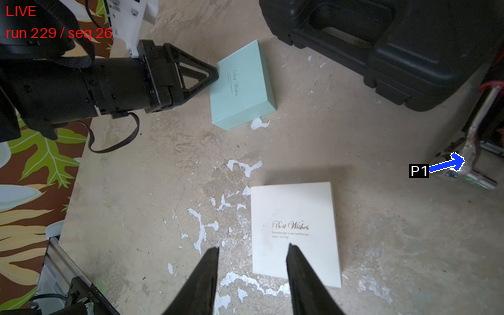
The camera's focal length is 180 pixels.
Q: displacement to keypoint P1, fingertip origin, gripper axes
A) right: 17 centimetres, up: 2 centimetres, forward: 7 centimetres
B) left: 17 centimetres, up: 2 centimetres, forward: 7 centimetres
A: A
